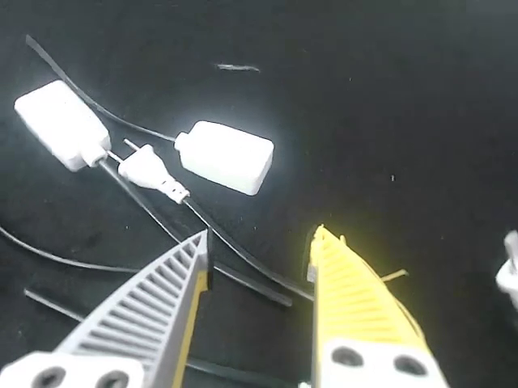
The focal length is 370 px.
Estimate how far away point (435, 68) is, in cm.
30.0
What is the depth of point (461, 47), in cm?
32.0
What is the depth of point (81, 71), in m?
0.256
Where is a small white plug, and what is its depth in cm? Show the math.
Position in the image: (142, 167)
Endpoints: (136, 185), (163, 163)
Size in the image = √((163 - 136)² + (185 - 163)²) = 35 px
Physical size ≈ 1.9 cm
Depth = focal length · physical size / size in the image = 370 · 1.9 / 35 = 20.1 cm
